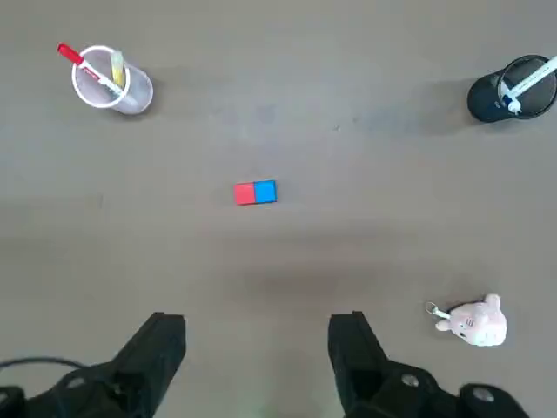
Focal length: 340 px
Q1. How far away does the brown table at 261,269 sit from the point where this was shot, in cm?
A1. about 64.4 cm

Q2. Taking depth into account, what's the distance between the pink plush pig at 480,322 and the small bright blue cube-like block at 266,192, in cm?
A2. about 43.7 cm

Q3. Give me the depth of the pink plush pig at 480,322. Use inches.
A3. about 22.9 in

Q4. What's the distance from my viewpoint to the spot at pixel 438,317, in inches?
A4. about 25.5 in

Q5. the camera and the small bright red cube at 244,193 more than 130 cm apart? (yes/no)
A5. no

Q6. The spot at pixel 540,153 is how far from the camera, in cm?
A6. about 59.8 cm

